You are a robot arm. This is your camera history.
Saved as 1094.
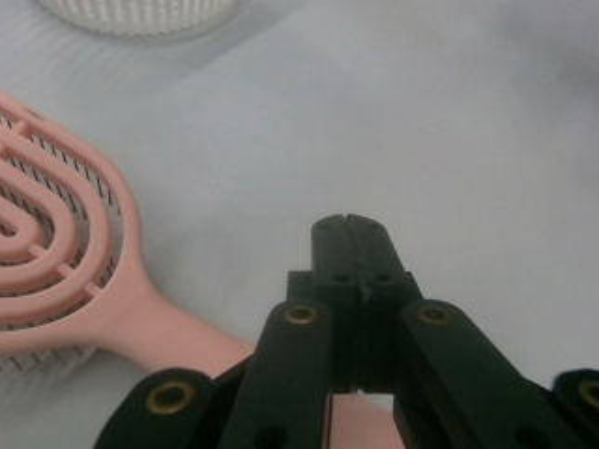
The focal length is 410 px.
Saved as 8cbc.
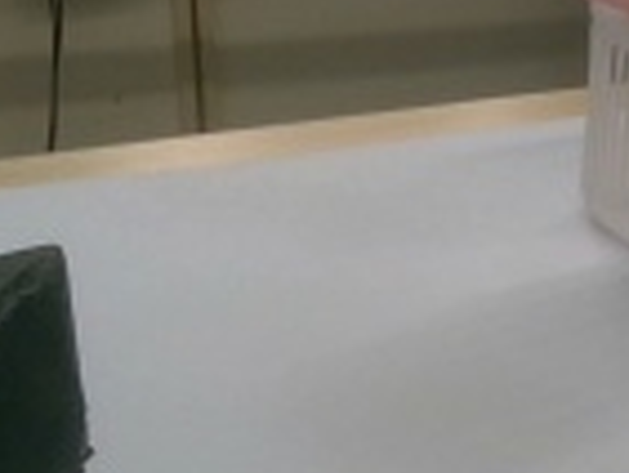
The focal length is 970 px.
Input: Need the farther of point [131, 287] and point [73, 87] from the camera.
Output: Between point [131, 287] and point [73, 87], the more distant from the lens is point [73, 87].
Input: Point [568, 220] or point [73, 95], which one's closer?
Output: Of point [73, 95] and point [568, 220], the lower depth value goes to point [568, 220].
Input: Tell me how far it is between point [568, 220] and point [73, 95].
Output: The distance from point [568, 220] to point [73, 95] is 120.1 cm.
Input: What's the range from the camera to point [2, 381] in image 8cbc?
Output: The depth of point [2, 381] in image 8cbc is 8.2 cm.
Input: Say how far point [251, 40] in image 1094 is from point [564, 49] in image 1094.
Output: distance from point [251, 40] in image 1094 to point [564, 49] in image 1094 is roughly 26.9 cm
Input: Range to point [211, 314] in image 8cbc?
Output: The depth of point [211, 314] in image 8cbc is 33.8 cm.
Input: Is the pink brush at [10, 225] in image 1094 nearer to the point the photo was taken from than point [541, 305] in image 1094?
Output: yes
